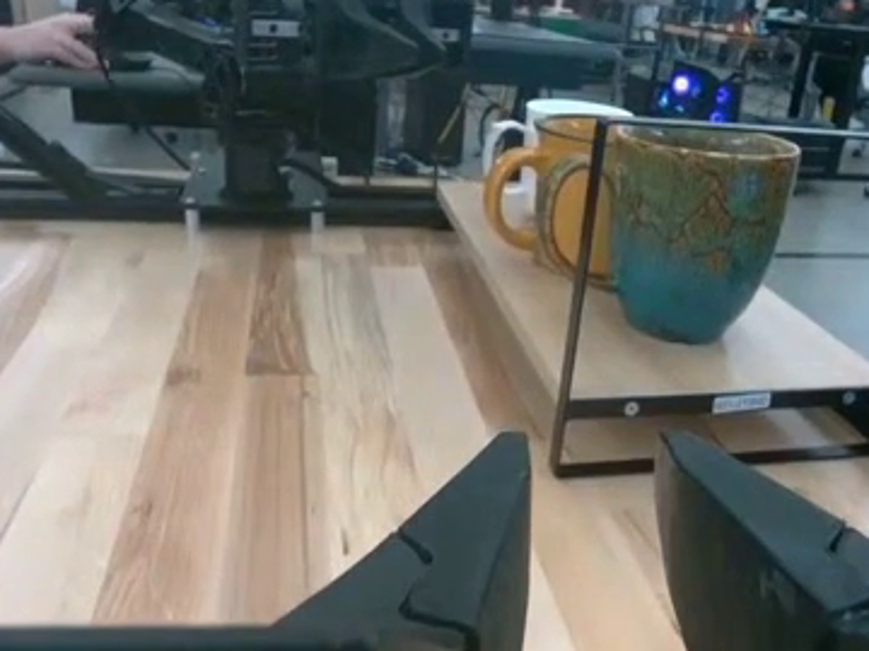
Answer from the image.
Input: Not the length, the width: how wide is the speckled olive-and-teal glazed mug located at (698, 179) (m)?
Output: 0.092 meters
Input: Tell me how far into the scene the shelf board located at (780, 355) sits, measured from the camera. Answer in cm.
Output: 46.0 centimeters
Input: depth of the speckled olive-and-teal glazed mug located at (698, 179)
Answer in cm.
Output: 40.4 centimeters
